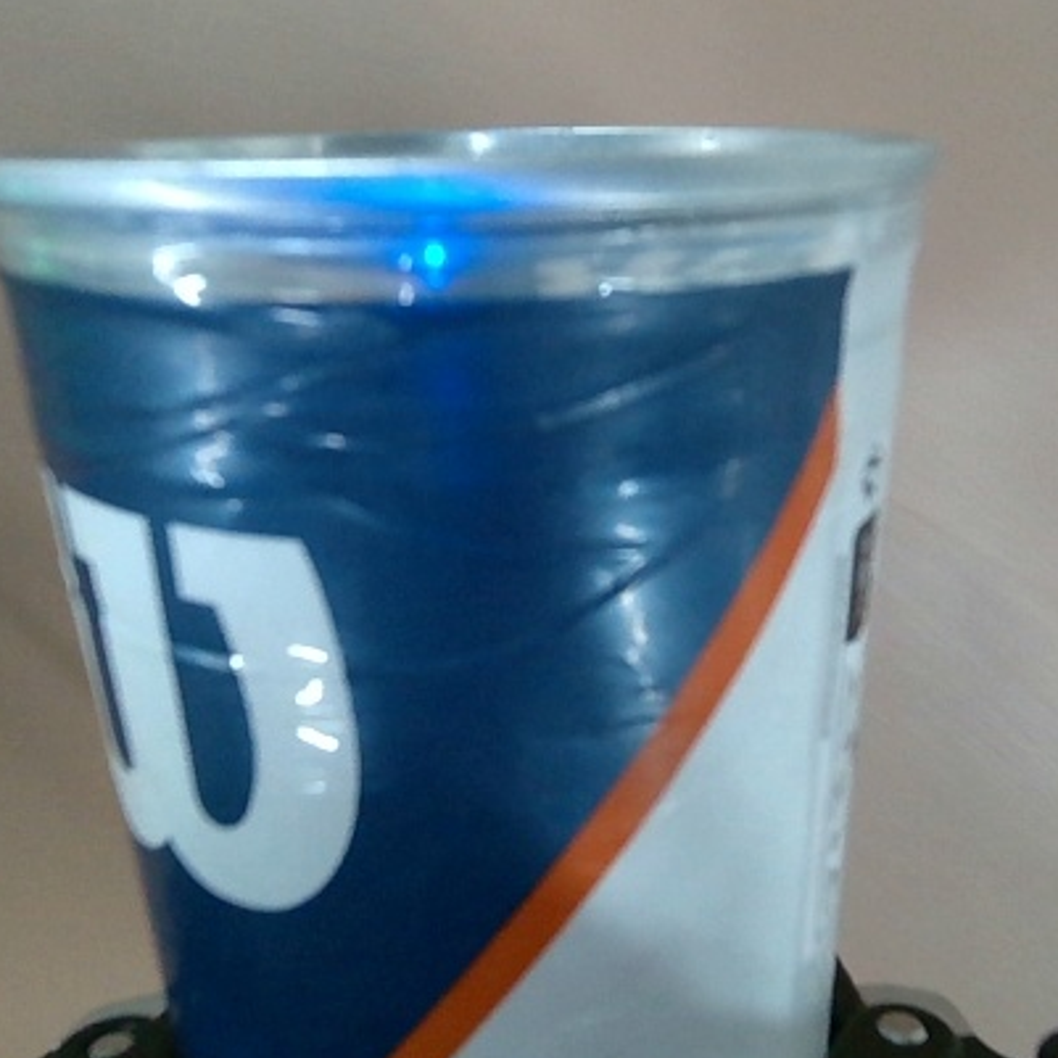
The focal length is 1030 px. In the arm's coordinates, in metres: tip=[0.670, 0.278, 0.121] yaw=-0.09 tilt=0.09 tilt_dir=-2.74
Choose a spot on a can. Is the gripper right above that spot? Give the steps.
Can: at (468, 700)
Spot straight below the gripper: (594, 688)
Gap right in the picture ≈ 0.003 m
Gap up in the picture ≈ 0.054 m
Picture right, in the arm's axes = (cos(yaw), sin(yaw)) = (cos(-0.09), sin(-0.09)) = (0.996, -0.090)
Picture up, in the arm's axes = (-sin(yaw), cos(yaw)) = (0.090, 0.996)
Move = gap right × picture right + gap up × picture up = 0.003 × (0.996, -0.090) + 0.054 × (0.090, 0.996) = (0.008, 0.054) m
Target = tip + move = (0.670, 0.278) + (0.008, 0.054) = (0.678, 0.332) m
Length of the move = √(0.008² + 0.054²) = 0.055 m
Lined up (within 0.02 m)? 0.055 ≥ 0.02, so no
